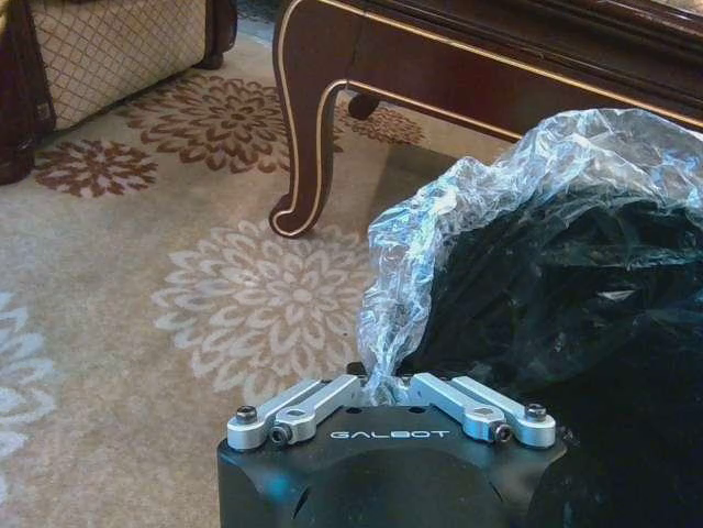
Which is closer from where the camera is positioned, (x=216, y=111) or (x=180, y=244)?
(x=180, y=244)

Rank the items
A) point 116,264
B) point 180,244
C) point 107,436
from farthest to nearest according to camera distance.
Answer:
point 180,244, point 116,264, point 107,436

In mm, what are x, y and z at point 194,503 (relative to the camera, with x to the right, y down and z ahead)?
(-176, 257, 479)

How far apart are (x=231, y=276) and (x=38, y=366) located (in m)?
0.30

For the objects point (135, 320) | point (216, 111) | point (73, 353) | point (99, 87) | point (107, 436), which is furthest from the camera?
point (216, 111)

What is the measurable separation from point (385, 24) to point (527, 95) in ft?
0.73

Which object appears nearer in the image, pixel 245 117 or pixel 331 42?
pixel 331 42

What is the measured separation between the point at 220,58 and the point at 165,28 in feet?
1.09

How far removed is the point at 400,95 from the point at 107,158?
65.0 cm

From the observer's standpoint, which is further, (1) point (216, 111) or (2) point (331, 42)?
(1) point (216, 111)

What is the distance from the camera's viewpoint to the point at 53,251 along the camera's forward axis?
2.277ft

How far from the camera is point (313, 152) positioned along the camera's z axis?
29.42 inches

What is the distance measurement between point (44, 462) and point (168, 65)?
102.7cm

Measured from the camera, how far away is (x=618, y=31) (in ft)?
1.75

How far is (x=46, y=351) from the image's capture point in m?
0.57

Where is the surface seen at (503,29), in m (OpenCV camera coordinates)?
(0.197, -0.317, 0.565)

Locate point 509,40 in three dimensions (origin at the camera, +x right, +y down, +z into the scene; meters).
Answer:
(0.206, -0.307, 0.572)

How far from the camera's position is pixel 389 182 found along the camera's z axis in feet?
3.75

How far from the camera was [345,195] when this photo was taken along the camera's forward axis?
1.04 m

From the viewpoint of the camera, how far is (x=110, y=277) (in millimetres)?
683

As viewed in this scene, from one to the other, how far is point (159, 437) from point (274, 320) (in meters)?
0.24

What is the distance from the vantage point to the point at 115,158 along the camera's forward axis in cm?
92.2

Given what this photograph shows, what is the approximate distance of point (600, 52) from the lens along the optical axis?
1.830ft
